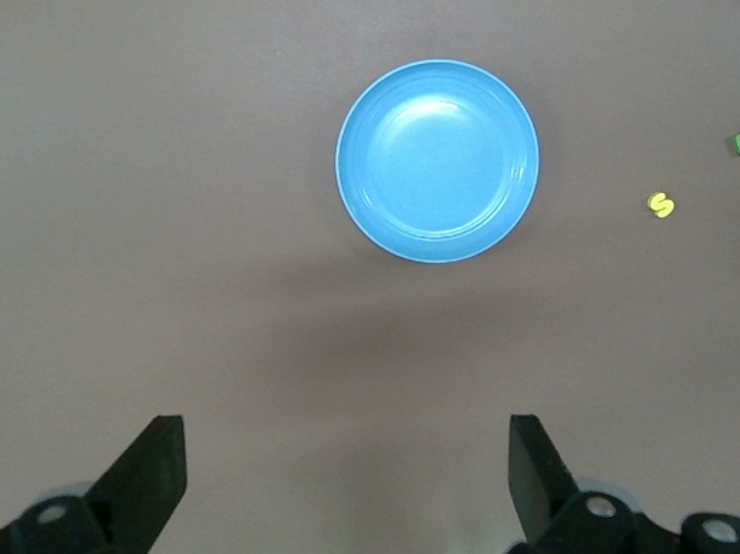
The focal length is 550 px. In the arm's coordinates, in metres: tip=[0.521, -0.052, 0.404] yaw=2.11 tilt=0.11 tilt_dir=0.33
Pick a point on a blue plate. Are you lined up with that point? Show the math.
Blue plate: pixel (438, 156)
Where the gripper would land: (382, 201)
Error right in the picture ≈ 0.057 m
Error up in the picture ≈ 0.044 m
Picture right, in the arm's axes = (cos(yaw), sin(yaw)) = (cos(2.11), sin(2.11)) = (-0.513, 0.858)
Picture up, in the arm's axes = (-sin(yaw), cos(yaw)) = (-0.858, -0.513)
Move = error right · picture right + error up · picture up = 0.057 · (-0.513, 0.858) + 0.044 · (-0.858, -0.513) = (-0.067, 0.026) m
Target = tip + move = (0.521, -0.052) + (-0.067, 0.026) = (0.454, -0.026) m
Length of the move = √((-0.067)² + 0.026²) = 0.072 m
Lined up (within 0.02 m)? 0.072 ≥ 0.02, so no
